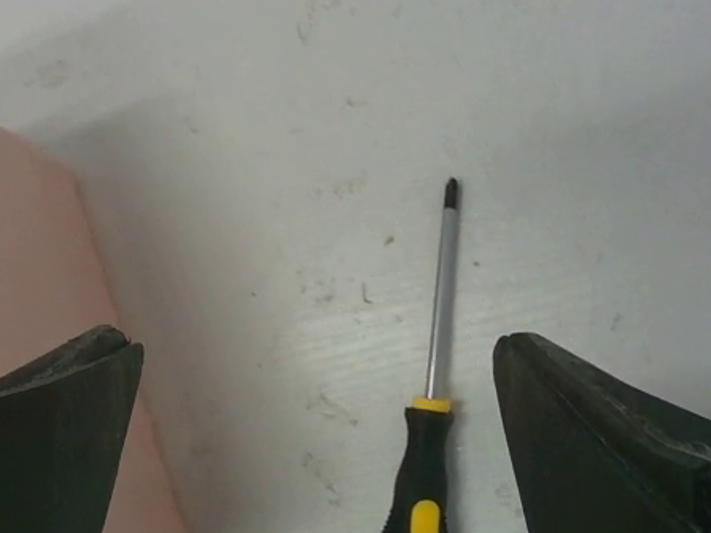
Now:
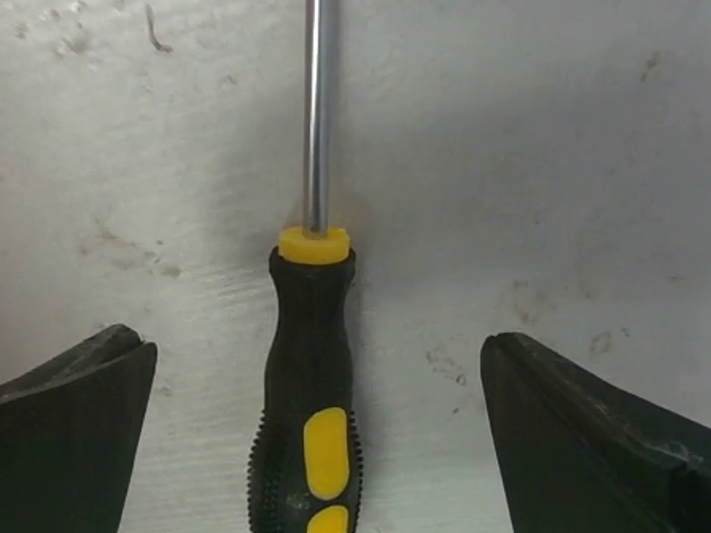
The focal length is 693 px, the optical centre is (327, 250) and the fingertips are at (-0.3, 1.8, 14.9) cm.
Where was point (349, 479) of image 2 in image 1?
out of view
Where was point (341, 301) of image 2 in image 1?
[444, 439]
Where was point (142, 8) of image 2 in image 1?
[360, 283]
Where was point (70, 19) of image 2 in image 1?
[326, 286]
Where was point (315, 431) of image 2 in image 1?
[419, 514]
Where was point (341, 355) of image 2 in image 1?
[440, 471]
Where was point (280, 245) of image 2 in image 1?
[413, 402]
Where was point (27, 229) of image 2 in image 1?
[282, 391]
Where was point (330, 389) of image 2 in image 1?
[430, 487]
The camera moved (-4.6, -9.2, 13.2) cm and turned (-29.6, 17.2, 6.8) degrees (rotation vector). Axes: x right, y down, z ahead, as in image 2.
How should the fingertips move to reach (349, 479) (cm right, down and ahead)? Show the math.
Match in image 1: out of view, so can't triangulate
Estimated depth ≈ 17.8 cm
Right of the camera = (x - centre x) · depth / focal length = (349 - 327) · 17.8 / 693 = 0.6 cm
Down from the camera = (y - centre y) · depth / focal length = (479 - 250) · 17.8 / 693 = 5.9 cm
Offset = (right, down, depth) - fingertips = (0.6, 5.9, 17.8) - (-0.3, 1.8, 14.9) = (0.9, 4.1, 2.9) cm
Between the fingers? no
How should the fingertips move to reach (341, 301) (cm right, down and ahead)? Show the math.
Match in image 1: (444, 439)
Lens distortion: small
Corrected for the turn = (444, 439) rotated by (29.6, -17.2, -6.8) degrees = (230, 68)
Shift in y = 68 - 301 = -233 px
Pixels from centre = 68 - 250 = -182 px
Depth = (focal length · move down - pixels from centre · move ahead) / shift = (693 · (-9.2) - (-182) · 13.2) / (-233) = (-6375.6 - (-2402.4)) / (-233) = -3973.2 / (-233) = 17.1 cm
Right of the camera = (x - centre x) · depth / focal length = (341 - 327) · 17.1 / 693 = 0.3 cm
Down from the camera = (y - centre y) · depth / focal length = (301 - 250) · 17.1 / 693 = 1.3 cm
Offset = (right, down, depth) - fingertips = (0.3, 1.3, 17.1) - (-0.3, 1.8, 14.9) = (0.6, -0.5, 2.2) cm
Between the fingers? no
